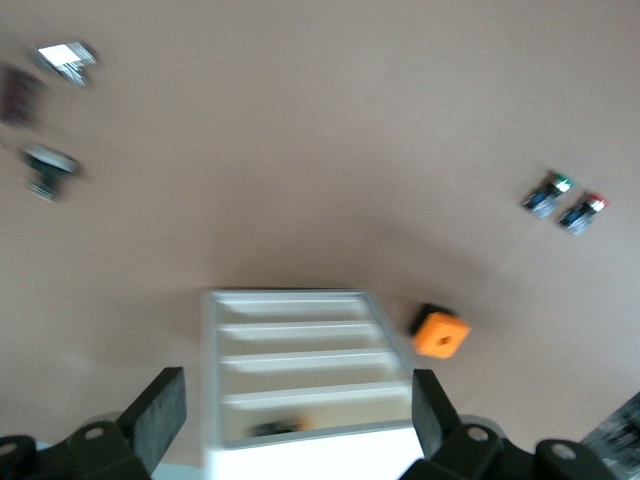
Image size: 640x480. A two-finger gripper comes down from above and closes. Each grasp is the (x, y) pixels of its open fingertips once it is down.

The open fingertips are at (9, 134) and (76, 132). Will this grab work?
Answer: No

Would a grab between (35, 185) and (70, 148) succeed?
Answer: No

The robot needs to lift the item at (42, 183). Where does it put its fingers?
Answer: [[19, 161], [84, 173]]

